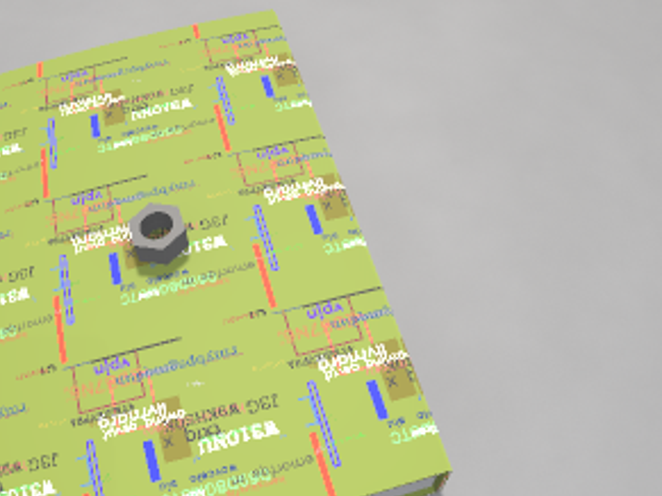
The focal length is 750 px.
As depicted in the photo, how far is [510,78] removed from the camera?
302 millimetres

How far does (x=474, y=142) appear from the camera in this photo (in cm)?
28.0

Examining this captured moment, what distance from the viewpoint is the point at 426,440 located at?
0.19 m

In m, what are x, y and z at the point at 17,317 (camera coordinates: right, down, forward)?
(-0.094, 0.018, 0.211)

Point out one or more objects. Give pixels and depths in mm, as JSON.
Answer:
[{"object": "nut", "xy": [153, 224], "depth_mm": 226}, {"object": "book", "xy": [160, 358], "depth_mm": 203}]

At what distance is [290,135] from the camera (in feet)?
0.82

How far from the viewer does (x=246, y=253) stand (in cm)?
22.4

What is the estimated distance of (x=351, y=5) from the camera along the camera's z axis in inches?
12.85

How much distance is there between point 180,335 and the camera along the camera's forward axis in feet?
0.68

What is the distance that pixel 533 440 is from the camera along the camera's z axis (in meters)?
0.21
